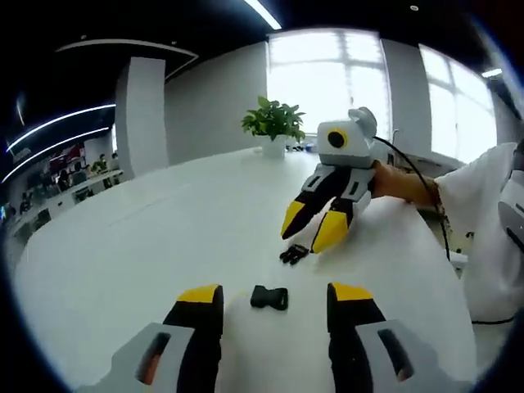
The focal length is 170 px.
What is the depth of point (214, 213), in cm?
30.2
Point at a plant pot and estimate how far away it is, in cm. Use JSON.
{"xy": [273, 147], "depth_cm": 93.8}
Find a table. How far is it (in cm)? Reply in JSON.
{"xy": [147, 246], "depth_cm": 20.3}
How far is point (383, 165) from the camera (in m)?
0.219
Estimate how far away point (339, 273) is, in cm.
15.8
